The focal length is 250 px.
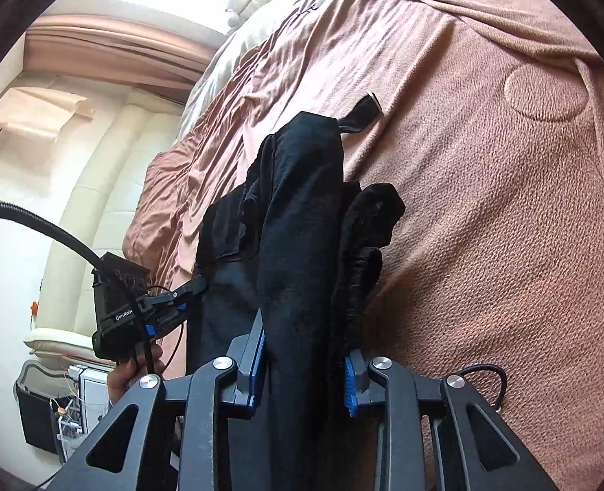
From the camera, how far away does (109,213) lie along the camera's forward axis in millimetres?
1036

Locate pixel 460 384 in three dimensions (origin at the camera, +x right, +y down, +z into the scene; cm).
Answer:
(5.0, 4.3, 6.0)

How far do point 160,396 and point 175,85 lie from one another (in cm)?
161.3

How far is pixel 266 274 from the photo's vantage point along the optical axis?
95 mm

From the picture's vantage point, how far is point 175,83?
44.87 inches

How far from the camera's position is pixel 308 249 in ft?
0.305

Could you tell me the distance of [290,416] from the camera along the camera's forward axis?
0.080 metres

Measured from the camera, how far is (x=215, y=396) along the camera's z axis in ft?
0.203

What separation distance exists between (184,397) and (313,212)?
0.079 meters

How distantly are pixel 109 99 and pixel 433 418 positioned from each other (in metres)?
1.838

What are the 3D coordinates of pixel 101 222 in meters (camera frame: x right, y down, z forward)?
(-0.999, -0.125, 0.992)

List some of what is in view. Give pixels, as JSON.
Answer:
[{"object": "black bin", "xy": [36, 421]}, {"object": "pants", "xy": [300, 221]}, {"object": "cream padded wall", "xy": [81, 221]}, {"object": "blanket", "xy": [488, 221]}]

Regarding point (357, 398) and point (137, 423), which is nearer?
point (137, 423)

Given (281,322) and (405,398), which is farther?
(281,322)

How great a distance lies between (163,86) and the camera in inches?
44.37

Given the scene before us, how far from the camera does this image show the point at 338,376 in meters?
0.088

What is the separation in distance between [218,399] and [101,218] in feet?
4.499
